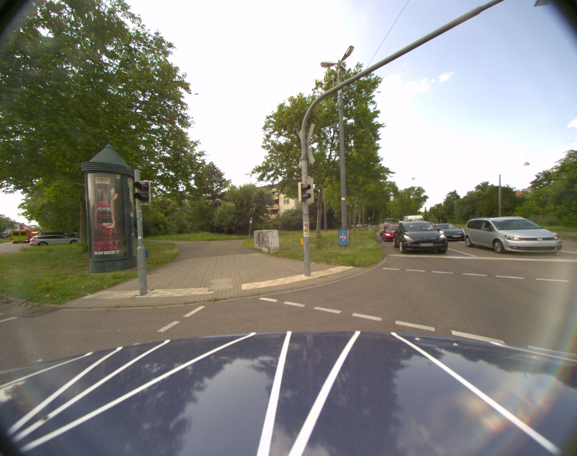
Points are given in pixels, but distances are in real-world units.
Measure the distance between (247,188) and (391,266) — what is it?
2877 cm

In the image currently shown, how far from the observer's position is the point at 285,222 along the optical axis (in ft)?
138

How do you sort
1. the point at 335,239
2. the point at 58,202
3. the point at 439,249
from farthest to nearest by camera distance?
the point at 58,202 → the point at 335,239 → the point at 439,249

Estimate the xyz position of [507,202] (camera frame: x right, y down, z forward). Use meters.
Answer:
(48.71, -6.17, 45.28)

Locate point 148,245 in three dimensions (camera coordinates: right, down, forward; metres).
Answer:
(-14.26, 1.53, 20.48)

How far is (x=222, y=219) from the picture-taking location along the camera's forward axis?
31.6m

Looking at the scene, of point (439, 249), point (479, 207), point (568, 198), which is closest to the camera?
point (439, 249)

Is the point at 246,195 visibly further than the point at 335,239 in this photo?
Yes

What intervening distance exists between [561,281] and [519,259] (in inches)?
139

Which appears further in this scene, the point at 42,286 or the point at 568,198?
the point at 568,198

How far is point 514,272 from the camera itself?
625 cm

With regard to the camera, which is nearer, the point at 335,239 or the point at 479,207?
the point at 335,239

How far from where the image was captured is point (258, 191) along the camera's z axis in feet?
108

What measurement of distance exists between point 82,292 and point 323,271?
735cm

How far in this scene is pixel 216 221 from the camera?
3226cm

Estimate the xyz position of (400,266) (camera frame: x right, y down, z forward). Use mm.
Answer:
(4217, 1396, 7726)

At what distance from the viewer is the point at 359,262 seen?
27.2 ft

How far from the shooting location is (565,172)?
23.6 metres

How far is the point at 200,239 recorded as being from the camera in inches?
1030

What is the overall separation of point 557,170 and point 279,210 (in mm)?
48356

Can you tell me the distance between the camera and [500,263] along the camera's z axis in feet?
24.7

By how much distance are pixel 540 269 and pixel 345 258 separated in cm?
609

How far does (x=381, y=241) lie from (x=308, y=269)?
14.9 m
